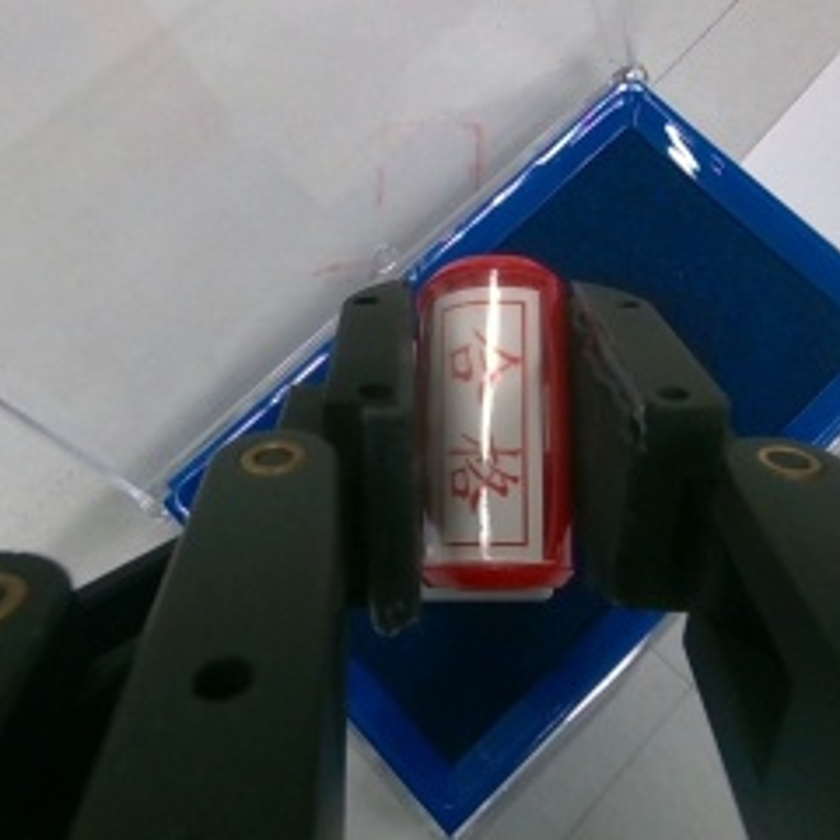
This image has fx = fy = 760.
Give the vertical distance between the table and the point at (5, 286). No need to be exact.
0 centimetres
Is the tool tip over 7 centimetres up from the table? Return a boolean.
false
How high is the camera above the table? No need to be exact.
16 centimetres
